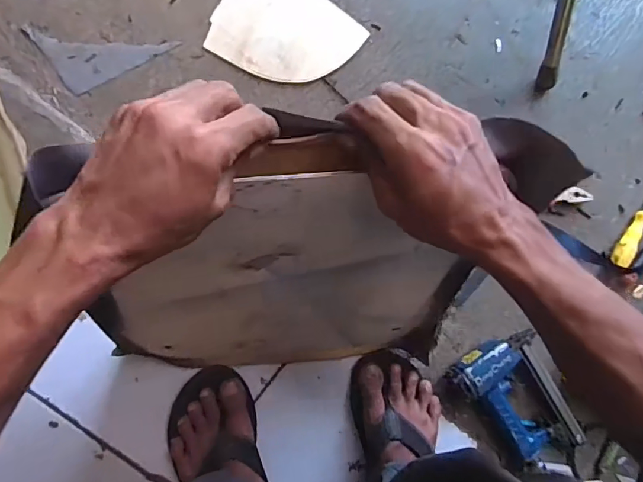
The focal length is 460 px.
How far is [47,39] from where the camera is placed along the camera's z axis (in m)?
0.644

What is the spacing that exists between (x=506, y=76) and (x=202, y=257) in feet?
1.804

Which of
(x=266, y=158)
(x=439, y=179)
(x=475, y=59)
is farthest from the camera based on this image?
(x=475, y=59)

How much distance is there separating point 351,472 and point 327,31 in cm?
61.9

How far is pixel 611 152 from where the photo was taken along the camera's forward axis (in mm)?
706

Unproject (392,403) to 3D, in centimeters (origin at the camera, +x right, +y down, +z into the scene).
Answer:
(9.6, 21.8, 61.0)

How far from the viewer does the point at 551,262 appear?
299mm

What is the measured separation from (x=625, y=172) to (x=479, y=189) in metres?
0.564

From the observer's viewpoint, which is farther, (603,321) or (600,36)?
(600,36)

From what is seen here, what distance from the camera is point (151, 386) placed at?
24.00 inches

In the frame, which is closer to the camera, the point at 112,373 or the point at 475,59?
the point at 112,373

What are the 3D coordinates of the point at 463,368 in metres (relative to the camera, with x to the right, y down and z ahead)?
(0.195, 0.175, 0.623)

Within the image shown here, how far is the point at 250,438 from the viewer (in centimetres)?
58.8

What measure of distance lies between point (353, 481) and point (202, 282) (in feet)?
1.244

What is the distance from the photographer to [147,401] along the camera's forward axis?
1.989ft

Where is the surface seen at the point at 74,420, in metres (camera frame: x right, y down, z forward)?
(-0.311, 0.226, 0.589)

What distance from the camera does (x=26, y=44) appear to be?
25.20 inches

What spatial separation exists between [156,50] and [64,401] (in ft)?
1.591

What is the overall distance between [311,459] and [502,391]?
0.281 metres

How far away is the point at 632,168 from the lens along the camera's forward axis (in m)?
0.704

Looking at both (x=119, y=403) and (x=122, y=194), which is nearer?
(x=122, y=194)

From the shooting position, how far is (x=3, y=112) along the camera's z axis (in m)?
0.607

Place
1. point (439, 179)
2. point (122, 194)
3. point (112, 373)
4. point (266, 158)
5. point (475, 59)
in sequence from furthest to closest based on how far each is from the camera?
point (475, 59) > point (112, 373) > point (266, 158) > point (439, 179) > point (122, 194)
